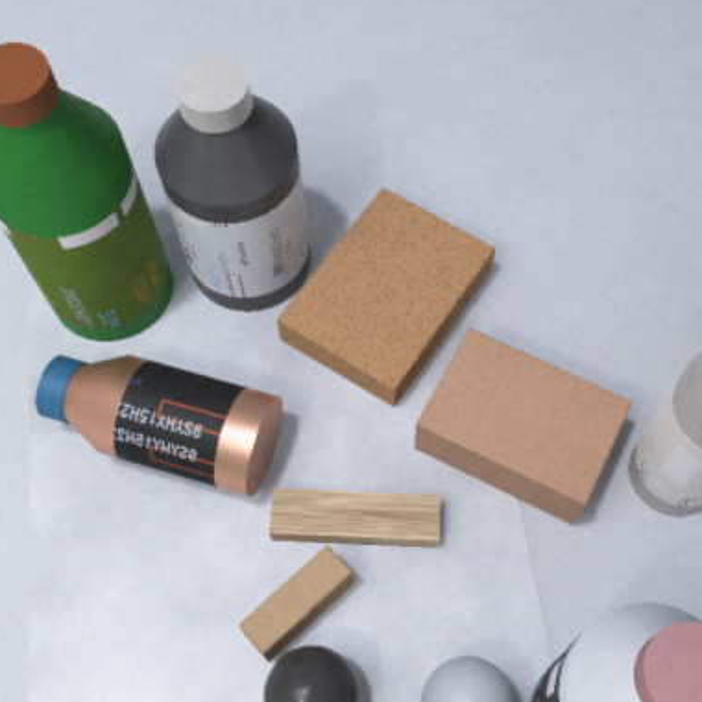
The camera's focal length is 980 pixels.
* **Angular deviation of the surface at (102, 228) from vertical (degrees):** 0
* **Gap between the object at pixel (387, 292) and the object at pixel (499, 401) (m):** 0.014
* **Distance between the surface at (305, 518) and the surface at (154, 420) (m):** 0.081
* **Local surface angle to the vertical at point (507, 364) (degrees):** 90
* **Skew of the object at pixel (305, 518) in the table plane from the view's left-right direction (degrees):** 4
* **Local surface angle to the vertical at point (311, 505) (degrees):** 90
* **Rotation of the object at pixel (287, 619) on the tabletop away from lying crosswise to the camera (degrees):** 42
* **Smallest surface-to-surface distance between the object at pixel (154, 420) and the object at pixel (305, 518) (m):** 0.008
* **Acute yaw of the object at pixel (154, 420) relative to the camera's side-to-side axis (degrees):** 18
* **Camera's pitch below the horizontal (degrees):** 63
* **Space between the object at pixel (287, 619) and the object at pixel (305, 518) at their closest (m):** 0.007
